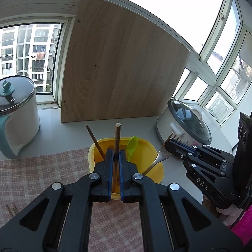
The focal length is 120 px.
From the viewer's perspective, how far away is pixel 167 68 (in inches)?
18.37

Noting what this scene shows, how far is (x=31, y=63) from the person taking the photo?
0.275 metres

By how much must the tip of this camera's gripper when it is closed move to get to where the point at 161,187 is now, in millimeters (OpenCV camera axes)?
(38, 13, -56)

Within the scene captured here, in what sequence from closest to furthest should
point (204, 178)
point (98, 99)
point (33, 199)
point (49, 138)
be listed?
point (204, 178), point (33, 199), point (49, 138), point (98, 99)

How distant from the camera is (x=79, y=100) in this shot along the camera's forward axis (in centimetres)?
35.6

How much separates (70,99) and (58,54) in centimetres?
16.2

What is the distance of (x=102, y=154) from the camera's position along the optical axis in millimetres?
215

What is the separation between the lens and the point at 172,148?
183 millimetres

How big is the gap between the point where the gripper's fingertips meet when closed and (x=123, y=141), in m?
0.118

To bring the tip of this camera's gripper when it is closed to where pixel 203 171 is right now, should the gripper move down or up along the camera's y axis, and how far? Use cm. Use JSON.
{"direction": "down", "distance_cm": 2.6}

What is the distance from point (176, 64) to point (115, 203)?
601mm

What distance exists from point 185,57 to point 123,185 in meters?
0.633

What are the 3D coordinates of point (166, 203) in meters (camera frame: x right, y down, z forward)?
(0.029, 0.053, 0.065)

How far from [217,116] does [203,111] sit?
0.234 metres

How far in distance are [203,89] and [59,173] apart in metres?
1.603

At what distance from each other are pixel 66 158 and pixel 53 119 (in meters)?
0.160

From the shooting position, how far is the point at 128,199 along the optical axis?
69mm

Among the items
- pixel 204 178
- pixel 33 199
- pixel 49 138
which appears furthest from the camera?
pixel 49 138

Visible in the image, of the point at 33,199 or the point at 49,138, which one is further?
the point at 49,138

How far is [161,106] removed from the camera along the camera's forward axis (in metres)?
0.628

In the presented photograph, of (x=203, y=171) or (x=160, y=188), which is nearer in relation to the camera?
(x=160, y=188)

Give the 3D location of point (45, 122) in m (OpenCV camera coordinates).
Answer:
(-0.272, -0.010, 0.340)

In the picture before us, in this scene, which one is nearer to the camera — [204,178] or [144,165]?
[204,178]

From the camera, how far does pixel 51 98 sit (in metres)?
0.400

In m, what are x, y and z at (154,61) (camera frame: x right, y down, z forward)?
(0.117, -0.249, 0.406)

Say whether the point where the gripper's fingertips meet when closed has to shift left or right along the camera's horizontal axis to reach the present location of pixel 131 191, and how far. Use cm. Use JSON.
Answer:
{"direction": "right", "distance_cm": 1.7}

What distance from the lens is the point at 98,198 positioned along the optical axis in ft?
0.216
